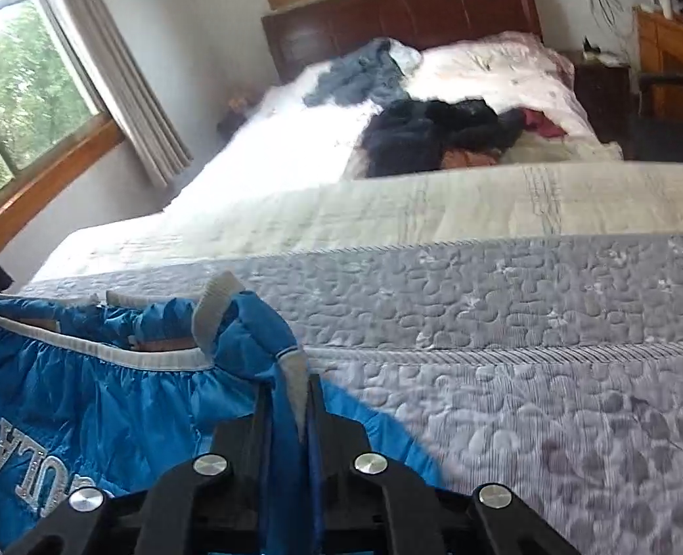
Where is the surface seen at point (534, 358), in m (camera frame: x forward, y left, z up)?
(0.313, -0.168, -0.068)

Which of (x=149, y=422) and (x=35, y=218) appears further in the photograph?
(x=35, y=218)

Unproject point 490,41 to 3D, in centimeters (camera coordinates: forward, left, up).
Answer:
(196.6, -91.8, 137.4)

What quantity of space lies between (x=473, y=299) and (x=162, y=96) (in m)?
2.678

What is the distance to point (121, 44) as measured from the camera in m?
1.786

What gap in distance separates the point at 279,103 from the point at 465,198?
2178 millimetres

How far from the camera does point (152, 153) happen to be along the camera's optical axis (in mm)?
2102

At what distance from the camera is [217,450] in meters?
0.082

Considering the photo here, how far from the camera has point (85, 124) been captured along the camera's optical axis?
1900 mm

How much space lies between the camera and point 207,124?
280.9cm

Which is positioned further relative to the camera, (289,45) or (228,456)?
(289,45)

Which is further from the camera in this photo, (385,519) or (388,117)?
(388,117)

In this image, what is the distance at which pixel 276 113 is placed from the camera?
225.3 cm

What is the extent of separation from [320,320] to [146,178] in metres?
2.238

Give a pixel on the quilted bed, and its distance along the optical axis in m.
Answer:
(584,361), 0.293 m

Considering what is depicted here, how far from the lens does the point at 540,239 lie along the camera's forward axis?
41.3cm

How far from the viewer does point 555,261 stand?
15.11 inches

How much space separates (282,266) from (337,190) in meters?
0.186
